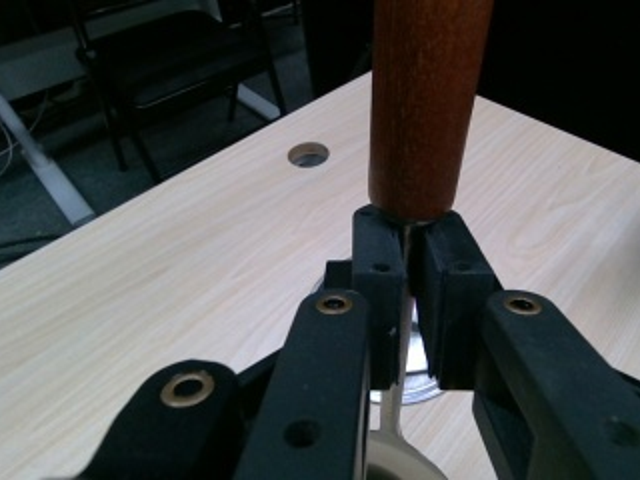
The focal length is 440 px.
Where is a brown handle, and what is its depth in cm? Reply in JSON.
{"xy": [429, 31], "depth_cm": 7.3}
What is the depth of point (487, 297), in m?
0.08
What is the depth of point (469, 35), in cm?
7.4
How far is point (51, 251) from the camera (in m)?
0.42
